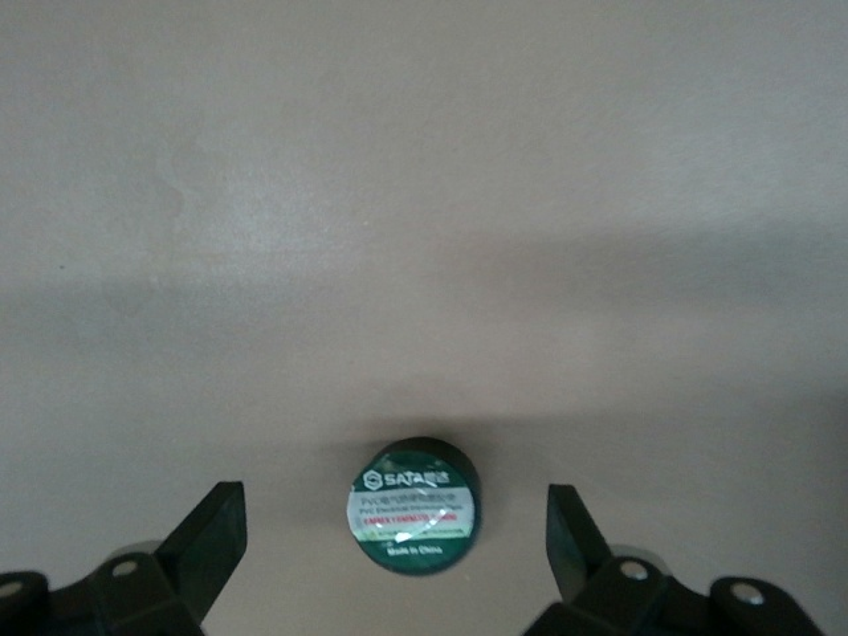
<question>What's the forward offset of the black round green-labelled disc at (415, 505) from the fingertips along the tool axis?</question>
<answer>1.3 in</answer>
